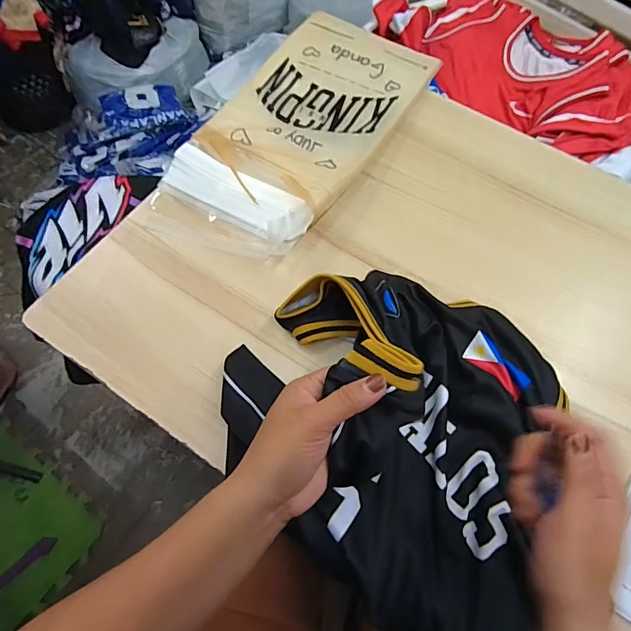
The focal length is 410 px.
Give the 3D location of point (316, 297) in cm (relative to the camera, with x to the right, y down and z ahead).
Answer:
(0.4, -1.9, 44.5)

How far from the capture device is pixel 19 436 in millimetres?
1067

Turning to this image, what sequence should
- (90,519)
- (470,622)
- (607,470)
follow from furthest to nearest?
(90,519), (470,622), (607,470)

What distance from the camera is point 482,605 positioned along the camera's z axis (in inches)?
13.61

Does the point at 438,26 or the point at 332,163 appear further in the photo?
the point at 438,26

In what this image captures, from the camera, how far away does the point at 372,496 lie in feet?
1.25

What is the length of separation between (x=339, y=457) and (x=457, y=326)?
0.663 feet

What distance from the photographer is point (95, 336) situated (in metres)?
0.49

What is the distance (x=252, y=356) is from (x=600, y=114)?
2.372ft

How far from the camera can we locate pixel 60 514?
0.99m

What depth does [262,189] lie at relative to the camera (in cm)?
54.1

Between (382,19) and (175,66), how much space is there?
1046mm

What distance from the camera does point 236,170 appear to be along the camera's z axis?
21.66 inches

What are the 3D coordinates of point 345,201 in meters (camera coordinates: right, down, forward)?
(0.042, -0.145, 0.531)

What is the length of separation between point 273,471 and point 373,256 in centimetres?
31.3

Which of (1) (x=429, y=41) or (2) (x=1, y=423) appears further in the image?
(2) (x=1, y=423)

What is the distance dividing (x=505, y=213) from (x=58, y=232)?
2.537ft

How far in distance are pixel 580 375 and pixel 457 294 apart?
15.9cm

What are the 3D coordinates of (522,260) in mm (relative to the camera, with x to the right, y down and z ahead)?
(261, -69, 497)

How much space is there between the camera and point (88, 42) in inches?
57.31

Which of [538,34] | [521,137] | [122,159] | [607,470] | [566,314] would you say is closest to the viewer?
[607,470]

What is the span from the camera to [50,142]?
1.55 metres

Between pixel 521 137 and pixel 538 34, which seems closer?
pixel 521 137
